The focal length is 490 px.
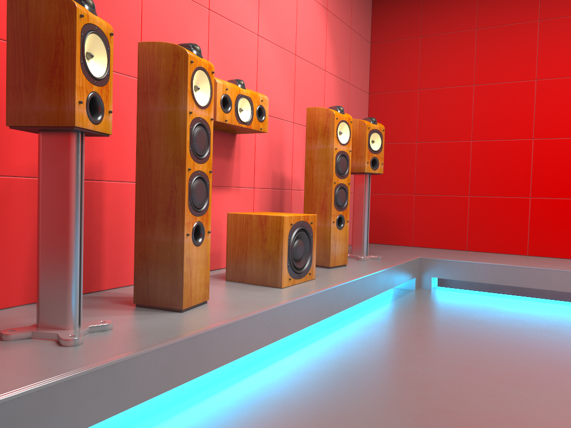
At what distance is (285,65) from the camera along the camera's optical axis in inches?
139

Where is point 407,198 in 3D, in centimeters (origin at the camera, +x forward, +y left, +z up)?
(478, -118, 15)

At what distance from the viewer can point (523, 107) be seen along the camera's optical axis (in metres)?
4.25

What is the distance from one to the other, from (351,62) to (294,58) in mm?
1060

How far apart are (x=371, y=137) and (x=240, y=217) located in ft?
4.86

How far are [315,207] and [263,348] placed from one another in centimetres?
118

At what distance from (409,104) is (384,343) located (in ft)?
9.72

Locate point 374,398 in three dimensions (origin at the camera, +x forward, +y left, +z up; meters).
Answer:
(1.75, -0.31, -0.65)

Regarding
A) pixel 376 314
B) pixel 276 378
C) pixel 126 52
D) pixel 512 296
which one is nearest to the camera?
pixel 276 378

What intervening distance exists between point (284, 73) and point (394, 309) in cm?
181

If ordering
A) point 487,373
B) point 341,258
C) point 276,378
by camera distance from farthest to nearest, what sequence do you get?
point 341,258, point 487,373, point 276,378

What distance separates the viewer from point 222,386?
5.98 ft

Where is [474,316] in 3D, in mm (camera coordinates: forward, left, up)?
(3045, -1162, -630)

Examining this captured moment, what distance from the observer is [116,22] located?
7.40ft

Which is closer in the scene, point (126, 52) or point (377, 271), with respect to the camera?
point (126, 52)

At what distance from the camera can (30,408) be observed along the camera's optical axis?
1.13m

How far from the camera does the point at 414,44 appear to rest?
4.71 metres

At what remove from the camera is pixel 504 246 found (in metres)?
4.34

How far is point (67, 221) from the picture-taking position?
5.00 ft

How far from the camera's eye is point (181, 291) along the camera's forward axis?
6.19ft

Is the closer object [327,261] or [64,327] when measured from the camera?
[64,327]

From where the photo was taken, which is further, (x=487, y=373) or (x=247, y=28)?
(x=247, y=28)

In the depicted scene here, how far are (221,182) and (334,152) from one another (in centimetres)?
73
